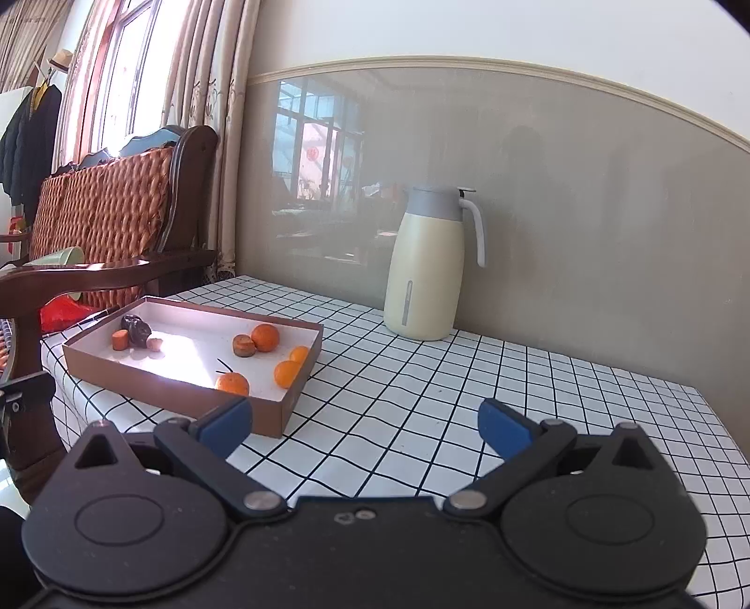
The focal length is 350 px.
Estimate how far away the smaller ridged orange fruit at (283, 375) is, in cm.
42.2
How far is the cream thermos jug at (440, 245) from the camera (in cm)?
59.6
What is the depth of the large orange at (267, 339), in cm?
50.7
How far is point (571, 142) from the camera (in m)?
0.52
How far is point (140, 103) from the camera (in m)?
1.15
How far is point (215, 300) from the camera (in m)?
0.68
